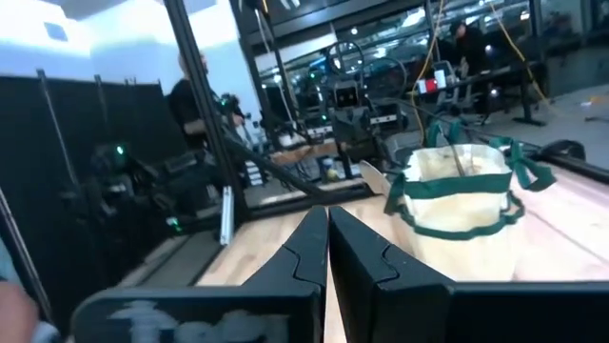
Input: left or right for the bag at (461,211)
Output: Hmm, right.
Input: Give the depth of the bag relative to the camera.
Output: I'd estimate 31.6 cm.
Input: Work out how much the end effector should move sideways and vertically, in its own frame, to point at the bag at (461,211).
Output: It's 15.2 cm to the right and 9.4 cm down in the gripper's frame.
